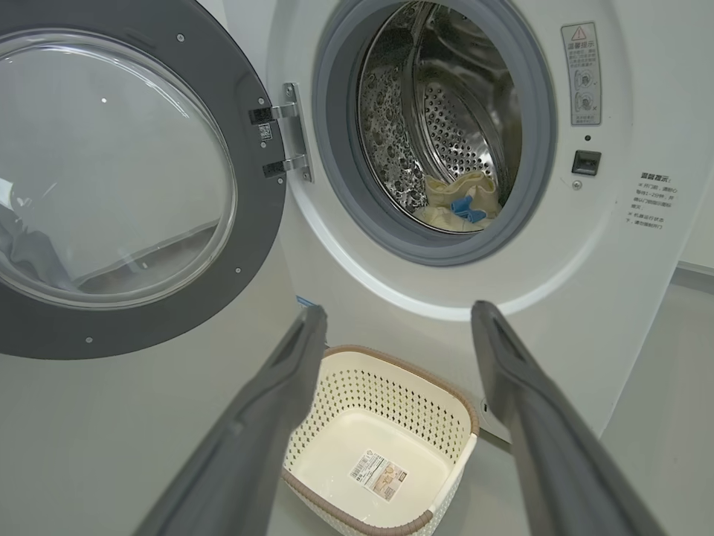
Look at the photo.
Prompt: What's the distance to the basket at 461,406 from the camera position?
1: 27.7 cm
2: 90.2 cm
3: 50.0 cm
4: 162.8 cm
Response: 3

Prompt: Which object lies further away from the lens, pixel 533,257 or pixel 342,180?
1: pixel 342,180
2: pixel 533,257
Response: 1

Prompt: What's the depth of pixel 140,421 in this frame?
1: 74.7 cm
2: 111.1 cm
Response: 1

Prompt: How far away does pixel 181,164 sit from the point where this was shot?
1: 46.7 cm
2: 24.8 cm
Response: 1

